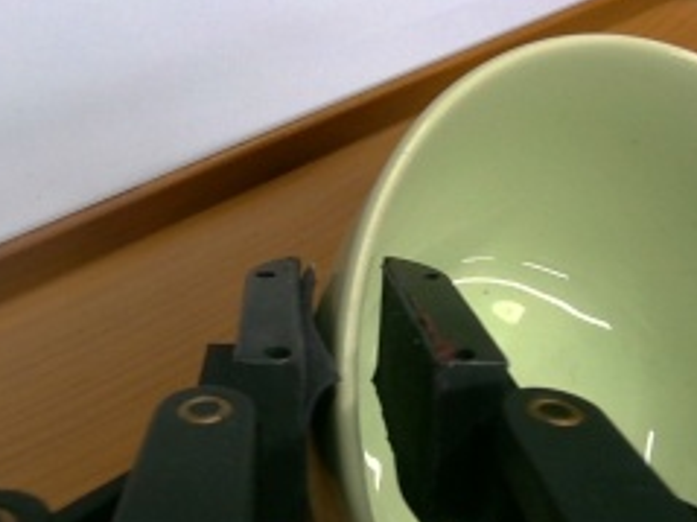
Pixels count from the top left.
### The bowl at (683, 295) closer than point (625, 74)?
no

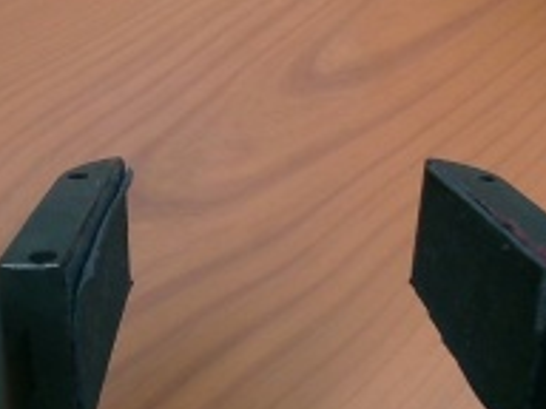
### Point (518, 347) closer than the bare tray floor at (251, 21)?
yes

